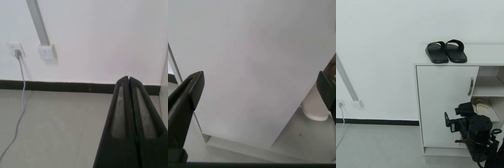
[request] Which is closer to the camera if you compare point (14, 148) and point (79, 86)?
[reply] point (14, 148)
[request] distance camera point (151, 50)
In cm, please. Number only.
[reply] 71.7
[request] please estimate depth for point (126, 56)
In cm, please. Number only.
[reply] 75.9
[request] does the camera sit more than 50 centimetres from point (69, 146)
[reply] Yes
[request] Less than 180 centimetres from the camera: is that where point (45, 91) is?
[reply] Yes
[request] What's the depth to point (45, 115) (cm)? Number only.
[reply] 87.6
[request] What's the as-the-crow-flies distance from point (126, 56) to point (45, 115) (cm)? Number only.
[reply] 46.1
